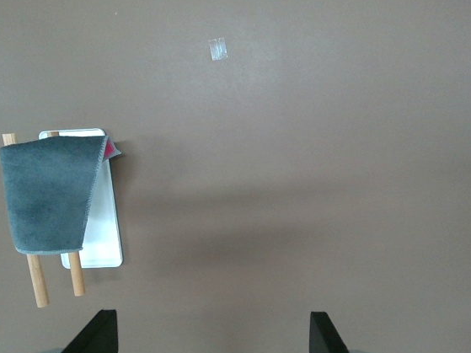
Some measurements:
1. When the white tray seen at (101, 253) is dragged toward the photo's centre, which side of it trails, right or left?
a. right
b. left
b.
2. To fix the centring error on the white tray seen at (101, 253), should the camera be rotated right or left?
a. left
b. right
a.
